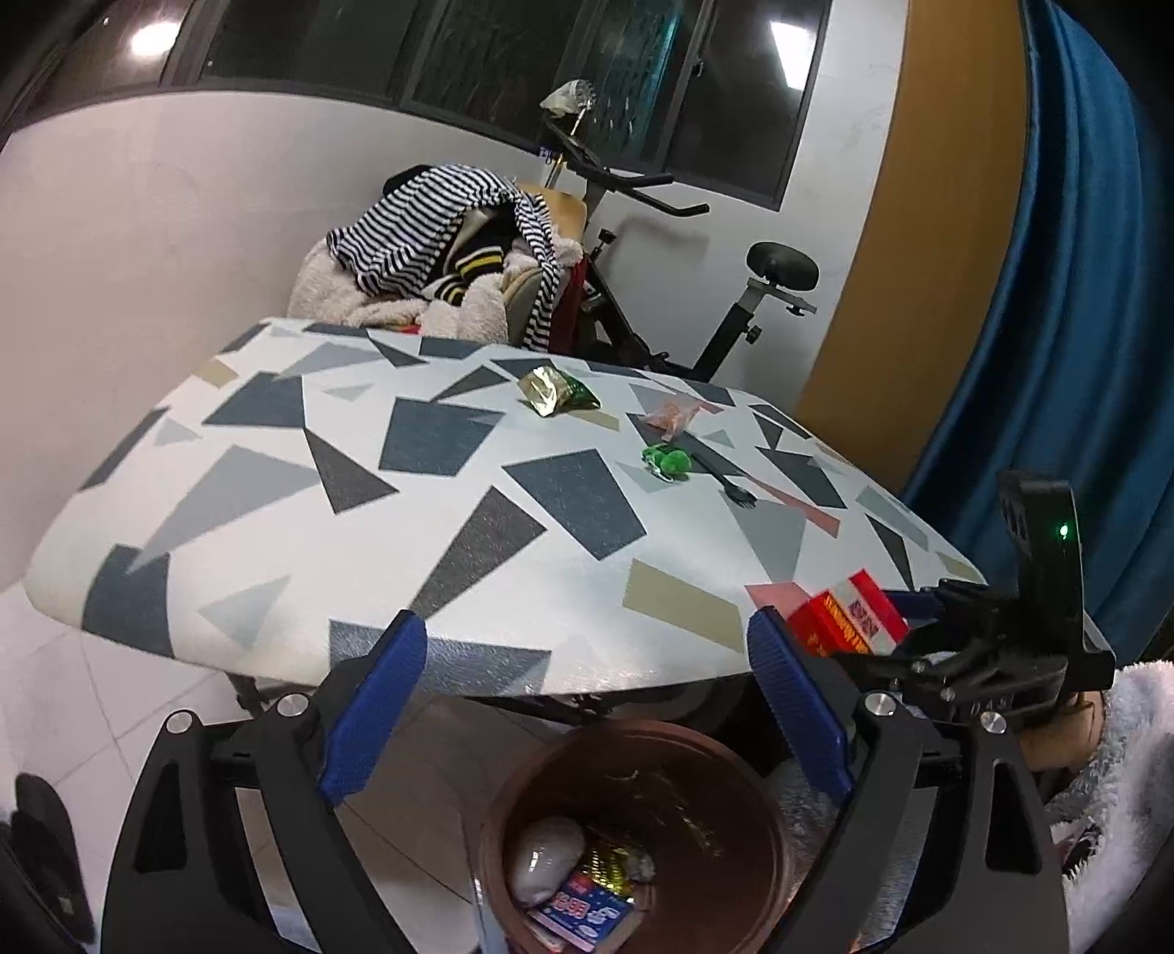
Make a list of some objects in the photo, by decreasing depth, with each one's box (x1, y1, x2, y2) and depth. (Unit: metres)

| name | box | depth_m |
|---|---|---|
| black exercise bike | [544, 117, 819, 382] | 1.358 |
| striped cloth | [327, 165, 561, 352] | 0.827 |
| pink plastic wrapper | [643, 396, 703, 442] | 0.524 |
| green and gold wrapper | [518, 365, 600, 417] | 0.495 |

